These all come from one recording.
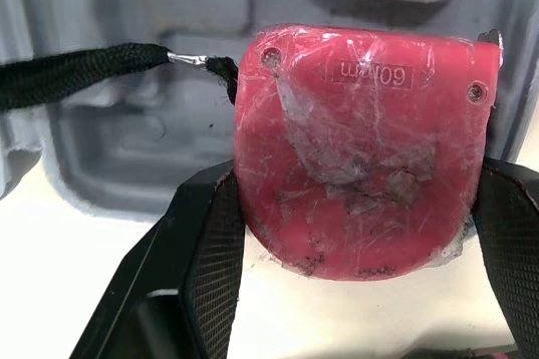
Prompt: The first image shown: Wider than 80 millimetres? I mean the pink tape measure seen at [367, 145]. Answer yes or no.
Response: No.

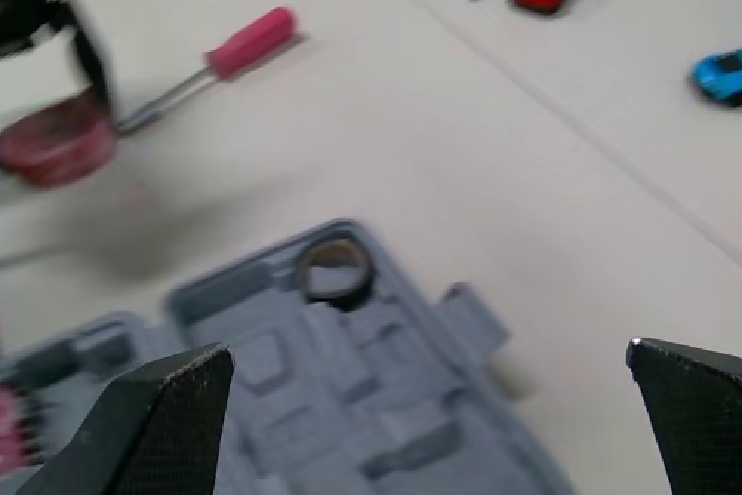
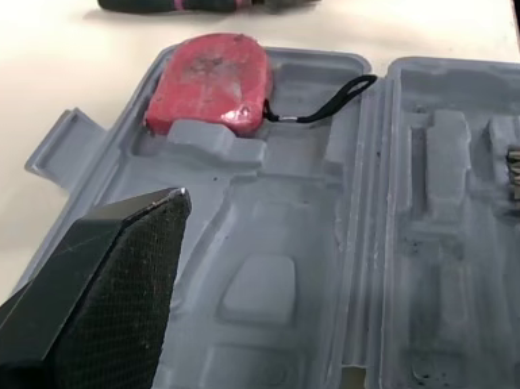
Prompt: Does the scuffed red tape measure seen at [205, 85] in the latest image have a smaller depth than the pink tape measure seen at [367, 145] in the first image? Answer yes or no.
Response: No.

